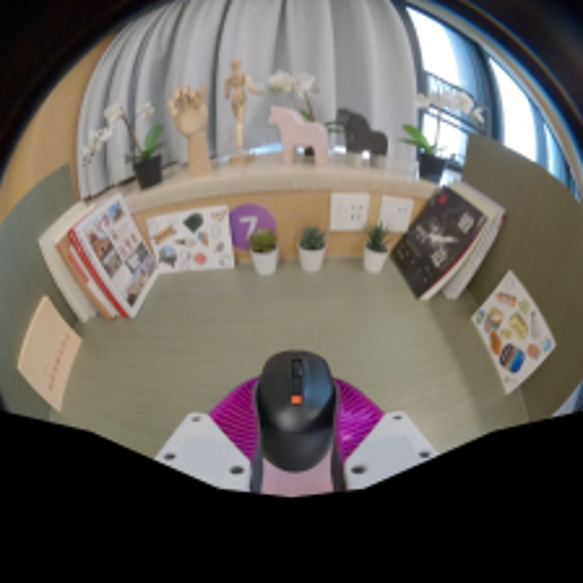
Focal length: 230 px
Find the distance between the surface at [389, 446] and the camera.
A. 2.7 centimeters
B. 4.4 centimeters
C. 7.0 centimeters

C

What is the Euclidean distance between the surface at [363, 230] and the surface at [318, 428]?
A. 48.5 centimeters
B. 13.2 centimeters
C. 31.4 centimeters
D. 20.3 centimeters

A

Work out how much farther the surface at [167, 170] lies from the camera than the surface at [459, 269] does.
A. 9.3 centimeters
B. 20.3 centimeters

B

Is the surface at [430, 258] at less than 30 centimeters from the camera?
A. No
B. Yes

A

In this picture, how far from the camera is the surface at [363, 230]?
A. 26.2 centimeters
B. 51.4 centimeters

B

